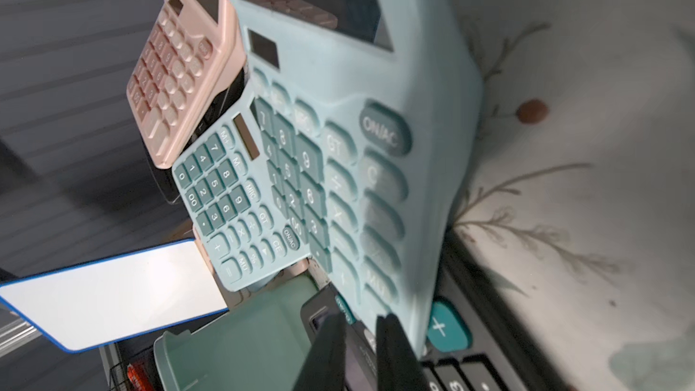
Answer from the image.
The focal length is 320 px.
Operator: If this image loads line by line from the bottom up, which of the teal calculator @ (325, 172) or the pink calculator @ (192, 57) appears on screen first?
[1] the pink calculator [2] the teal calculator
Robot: 2
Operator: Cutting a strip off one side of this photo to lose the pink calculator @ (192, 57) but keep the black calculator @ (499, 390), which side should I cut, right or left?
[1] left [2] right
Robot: 1
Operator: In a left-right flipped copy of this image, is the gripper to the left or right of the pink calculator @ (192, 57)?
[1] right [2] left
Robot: 2
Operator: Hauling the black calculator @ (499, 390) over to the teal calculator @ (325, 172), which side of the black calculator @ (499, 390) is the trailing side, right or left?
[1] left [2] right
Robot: 2
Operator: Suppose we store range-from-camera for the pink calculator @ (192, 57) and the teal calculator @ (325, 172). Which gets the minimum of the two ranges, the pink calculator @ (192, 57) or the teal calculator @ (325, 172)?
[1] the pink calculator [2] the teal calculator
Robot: 2
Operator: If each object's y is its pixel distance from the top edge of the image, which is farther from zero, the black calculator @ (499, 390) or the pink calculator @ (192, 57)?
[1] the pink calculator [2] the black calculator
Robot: 2
